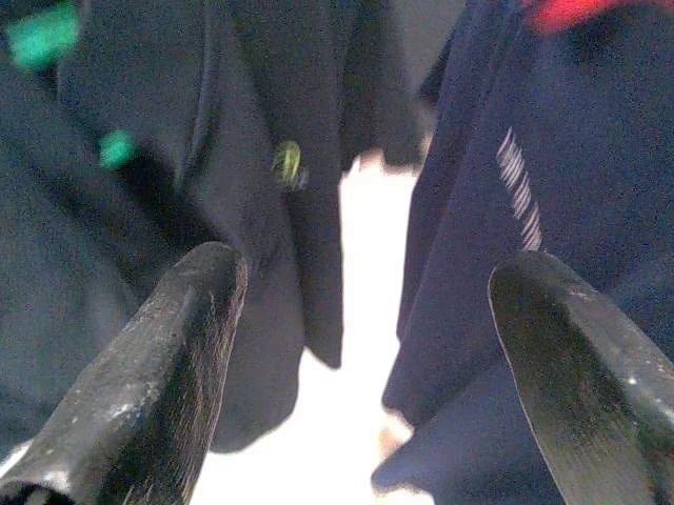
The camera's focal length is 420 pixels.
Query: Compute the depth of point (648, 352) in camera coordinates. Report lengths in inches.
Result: 2.4 in
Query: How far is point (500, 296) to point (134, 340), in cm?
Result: 7.7 cm
